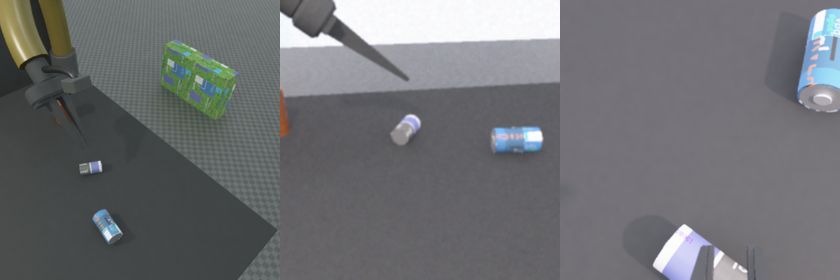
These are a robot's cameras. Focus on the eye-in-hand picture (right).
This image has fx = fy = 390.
How much reach is still needed along the approach axis to get level with the battery seen at (685, 255) (inches)? Digits only.
Answer:
1.7
Should the hand be moved left or right to match up with the battery seen at (685, 255)?
Answer:
left
To have my jaws aim straight at the battery seen at (685, 255), which way in my camera view: up or down?
Answer:
down
